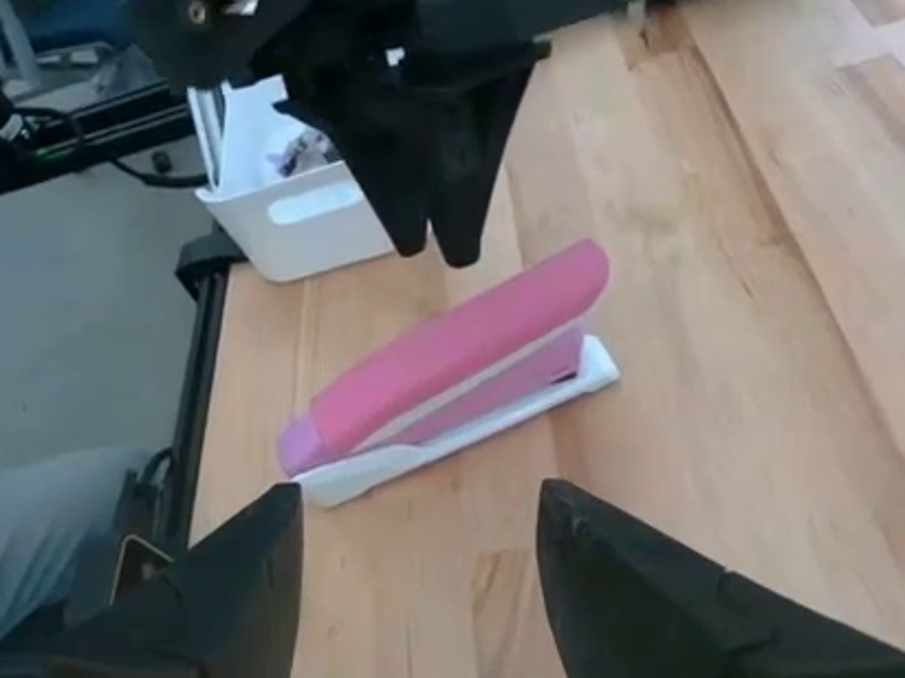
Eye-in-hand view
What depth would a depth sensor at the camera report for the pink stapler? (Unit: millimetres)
The pink stapler has a depth from the camera of 318 mm.

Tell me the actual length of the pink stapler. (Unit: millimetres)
Lengthwise, the pink stapler comes in at around 154 mm.

